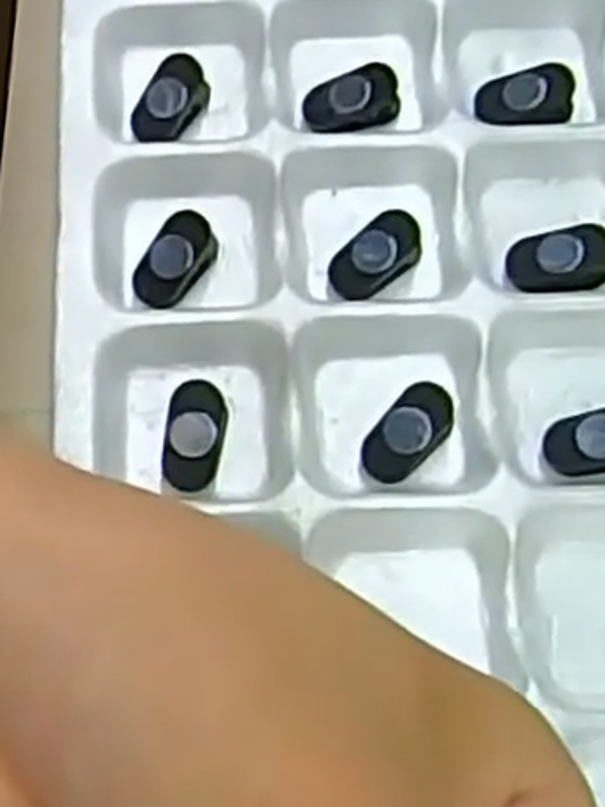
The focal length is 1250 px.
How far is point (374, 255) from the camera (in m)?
0.276
